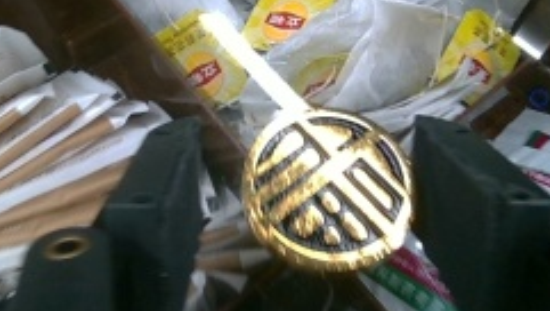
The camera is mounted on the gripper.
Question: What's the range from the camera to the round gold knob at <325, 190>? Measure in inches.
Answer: around 3.4 inches

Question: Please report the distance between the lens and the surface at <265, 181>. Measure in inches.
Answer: around 3.4 inches

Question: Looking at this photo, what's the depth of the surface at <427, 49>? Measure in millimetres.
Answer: around 158 millimetres

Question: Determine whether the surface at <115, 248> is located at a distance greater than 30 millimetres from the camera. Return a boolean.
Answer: true

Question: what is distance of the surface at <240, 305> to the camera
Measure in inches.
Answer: around 4.5 inches

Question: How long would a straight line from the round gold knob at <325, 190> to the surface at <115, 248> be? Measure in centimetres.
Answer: around 3.6 centimetres

